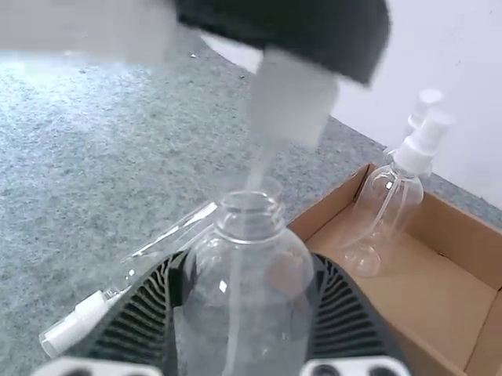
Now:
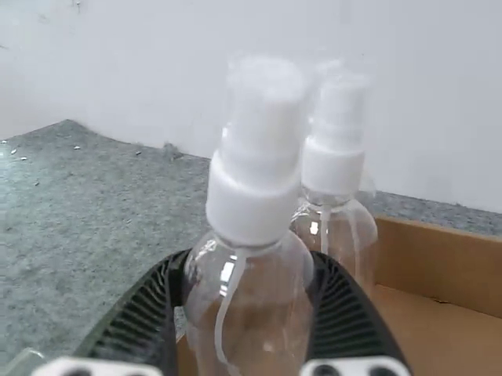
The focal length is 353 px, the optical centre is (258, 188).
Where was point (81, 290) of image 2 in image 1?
[210, 175]
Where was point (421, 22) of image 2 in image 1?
out of view
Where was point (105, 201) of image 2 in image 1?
[220, 113]
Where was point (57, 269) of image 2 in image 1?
[193, 155]
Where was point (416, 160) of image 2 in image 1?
[465, 155]
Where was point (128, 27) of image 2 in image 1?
out of view
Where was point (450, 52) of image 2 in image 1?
out of view
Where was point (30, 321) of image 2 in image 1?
[181, 185]
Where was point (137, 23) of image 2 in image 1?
out of view
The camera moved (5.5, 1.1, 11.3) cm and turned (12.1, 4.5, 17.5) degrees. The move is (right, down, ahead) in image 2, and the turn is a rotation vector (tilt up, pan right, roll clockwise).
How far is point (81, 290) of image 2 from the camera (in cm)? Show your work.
Match in image 1: (210, 175)
Lens distortion: small
Without the rotation = (210, 175) rotated by (-12.1, -4.5, -17.5) degrees = (190, 269)
Shift in x = 190 - 81 = 109 px
Pixels from centre = 190 - 258 = -68 px
Depth = (focal length × move right - pixels from centre × move ahead) / shift = (353 × 5.5 - (-68) × 11.3) / 109 = (1941.5 - (-768.4)) / 109 = 2709.9 / 109 = 24.9 cm
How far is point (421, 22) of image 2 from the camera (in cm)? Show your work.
Match in image 1: out of view, so can't triangulate
Depth ≈ 28.8 cm
